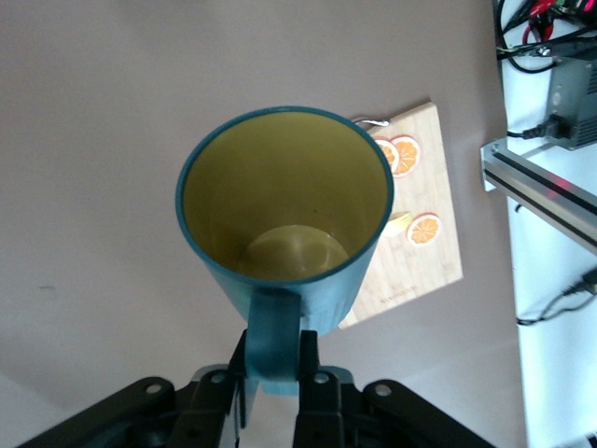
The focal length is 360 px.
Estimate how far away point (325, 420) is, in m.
0.090
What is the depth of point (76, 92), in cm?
39.1
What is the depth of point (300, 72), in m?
0.425
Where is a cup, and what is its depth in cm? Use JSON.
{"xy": [284, 215], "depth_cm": 19.5}
